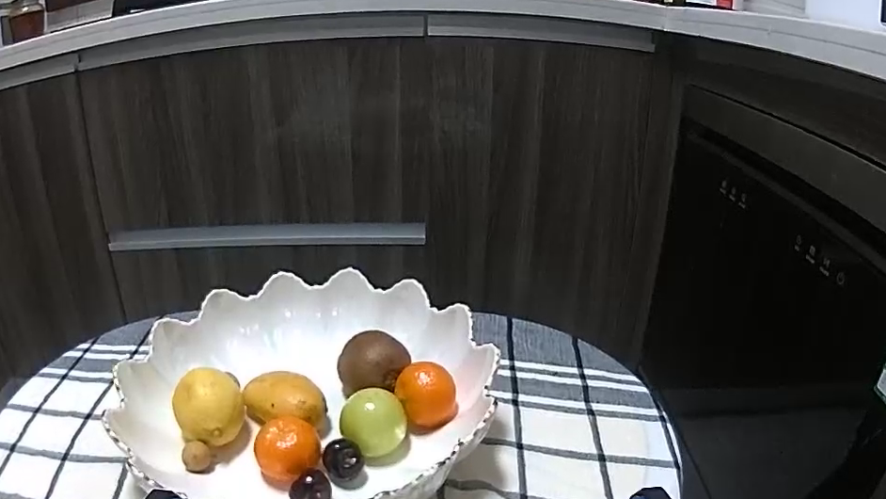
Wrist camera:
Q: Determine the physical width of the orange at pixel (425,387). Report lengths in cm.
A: ~4.1 centimeters.
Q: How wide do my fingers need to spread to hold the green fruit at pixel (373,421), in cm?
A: ~4.8 centimeters.
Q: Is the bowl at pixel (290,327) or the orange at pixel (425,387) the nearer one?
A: The orange.
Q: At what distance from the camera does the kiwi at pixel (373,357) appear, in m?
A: ~0.442 meters.
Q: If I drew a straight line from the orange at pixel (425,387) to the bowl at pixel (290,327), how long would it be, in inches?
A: ~6.5 inches.
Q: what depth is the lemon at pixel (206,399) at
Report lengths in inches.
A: ~15.7 inches.
